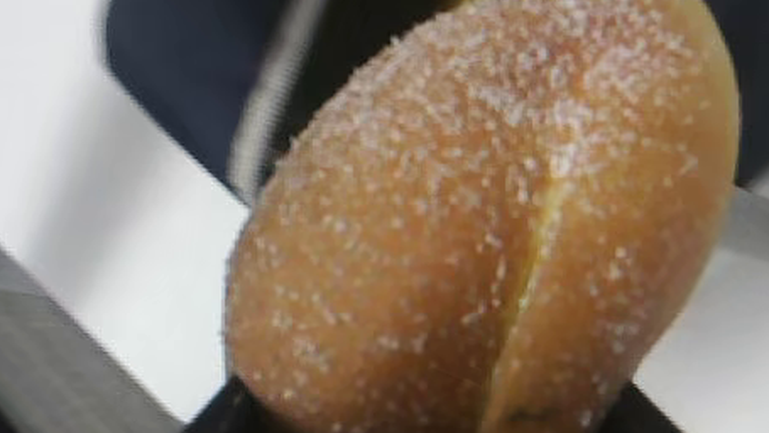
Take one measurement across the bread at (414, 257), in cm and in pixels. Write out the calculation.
Physical size ≈ 5.3 cm
Opposite edges: (268, 182), (633, 370)
Size in pixels = √((633 - 268)² + (370 - 182)²) = 411 px
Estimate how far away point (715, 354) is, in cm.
34.7
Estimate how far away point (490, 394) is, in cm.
9.8
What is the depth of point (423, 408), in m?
0.099
